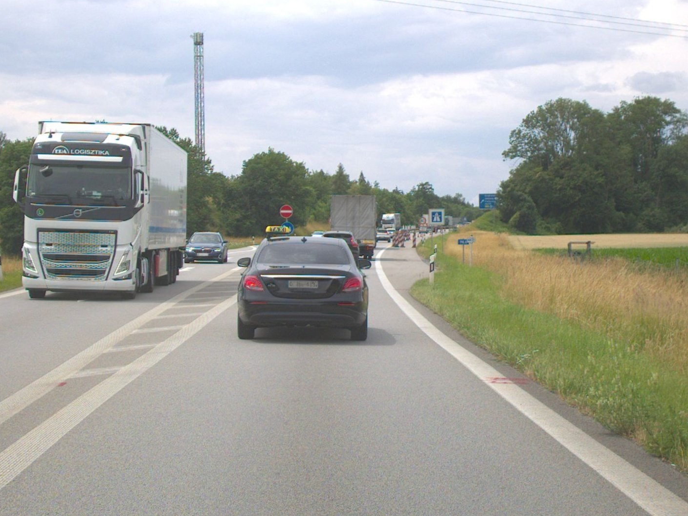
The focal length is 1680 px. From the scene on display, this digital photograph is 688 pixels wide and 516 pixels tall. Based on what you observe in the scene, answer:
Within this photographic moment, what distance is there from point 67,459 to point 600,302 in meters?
21.8

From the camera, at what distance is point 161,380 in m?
16.5

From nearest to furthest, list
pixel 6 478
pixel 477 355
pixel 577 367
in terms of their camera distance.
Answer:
pixel 6 478 → pixel 577 367 → pixel 477 355

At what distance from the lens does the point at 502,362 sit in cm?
1938

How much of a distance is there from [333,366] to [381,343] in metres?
4.21

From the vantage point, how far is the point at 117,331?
24.2m

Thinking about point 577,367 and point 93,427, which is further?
point 577,367

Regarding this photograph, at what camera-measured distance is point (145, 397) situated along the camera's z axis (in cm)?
1495

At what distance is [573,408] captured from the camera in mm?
14409

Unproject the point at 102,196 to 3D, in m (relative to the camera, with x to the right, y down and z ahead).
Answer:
(-5.38, -1.35, 37.25)

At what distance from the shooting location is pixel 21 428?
498 inches

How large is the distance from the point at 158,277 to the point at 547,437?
2694 cm

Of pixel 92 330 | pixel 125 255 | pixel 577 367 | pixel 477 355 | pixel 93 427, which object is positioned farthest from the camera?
pixel 125 255

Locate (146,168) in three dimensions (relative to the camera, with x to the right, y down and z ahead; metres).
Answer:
(-4.44, -2.01, 37.69)

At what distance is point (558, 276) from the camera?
135 ft

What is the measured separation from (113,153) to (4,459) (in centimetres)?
2694

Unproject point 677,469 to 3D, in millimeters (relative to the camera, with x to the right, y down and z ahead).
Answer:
(2135, 1349, 10777)

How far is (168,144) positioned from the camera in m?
40.3

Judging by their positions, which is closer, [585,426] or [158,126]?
[585,426]

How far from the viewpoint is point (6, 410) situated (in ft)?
45.1

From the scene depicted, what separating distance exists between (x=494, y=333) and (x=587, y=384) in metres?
7.49

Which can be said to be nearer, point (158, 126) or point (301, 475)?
point (301, 475)

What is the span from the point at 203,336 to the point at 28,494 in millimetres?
13901
